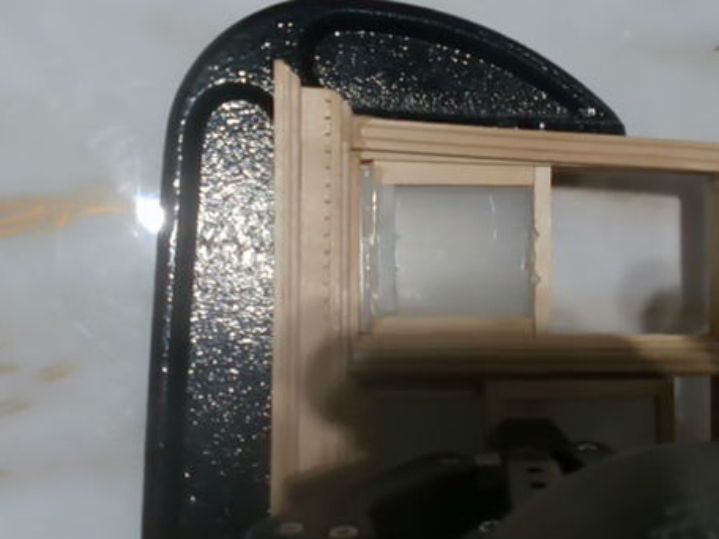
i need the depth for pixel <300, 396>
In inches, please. It's about 7.6 inches away.
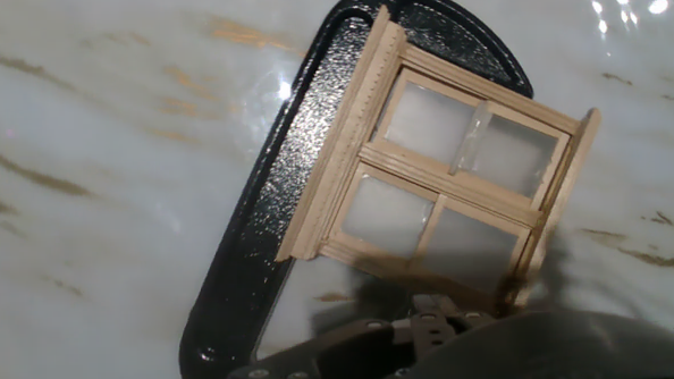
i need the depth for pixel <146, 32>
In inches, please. It's about 12.9 inches away.
